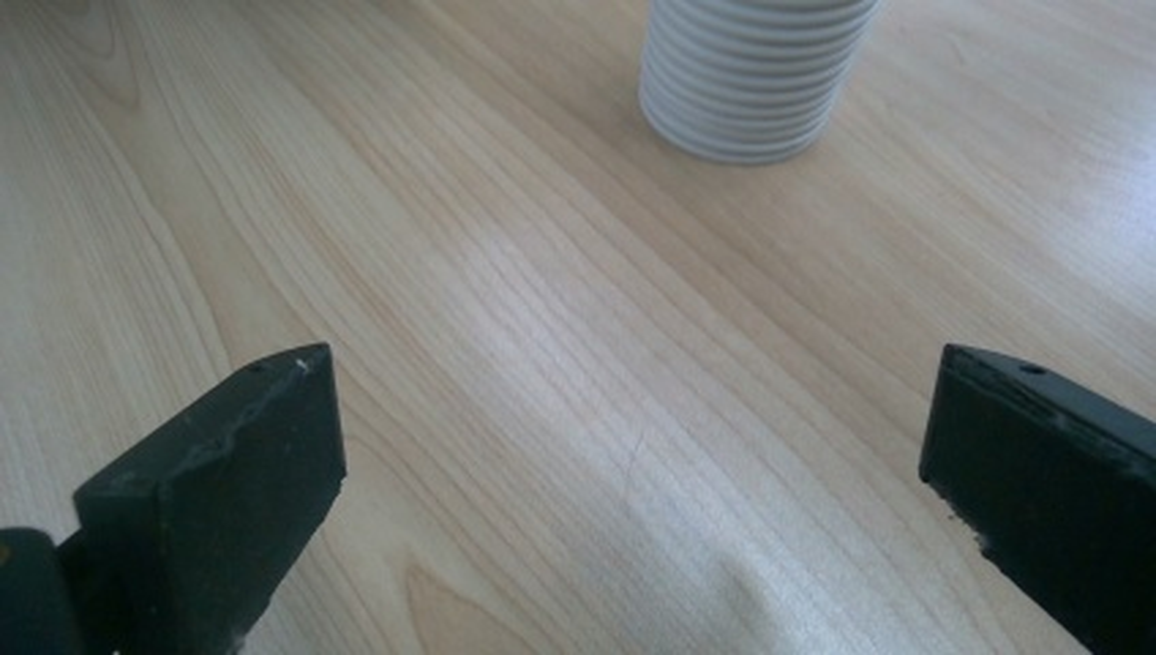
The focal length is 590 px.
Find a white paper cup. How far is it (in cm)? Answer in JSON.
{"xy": [745, 58], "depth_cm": 17.8}
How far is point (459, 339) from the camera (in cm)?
17.2
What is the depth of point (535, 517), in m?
0.145
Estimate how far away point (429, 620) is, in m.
0.133
